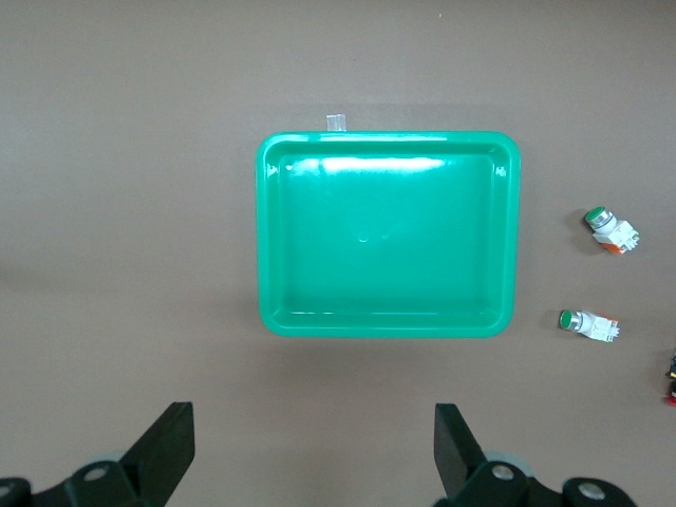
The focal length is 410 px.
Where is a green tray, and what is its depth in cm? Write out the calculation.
Location: (389, 137)
Edges: (257, 234), (518, 234)
Size in pixels = 518 - 257 = 261 px
True size ≈ 34.0 cm
Depth = focal length · true size / size in pixels = 410 · 34.0 / 261 = 53.4 cm
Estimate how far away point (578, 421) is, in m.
0.594
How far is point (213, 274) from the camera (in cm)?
57.2
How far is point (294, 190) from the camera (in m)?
0.552
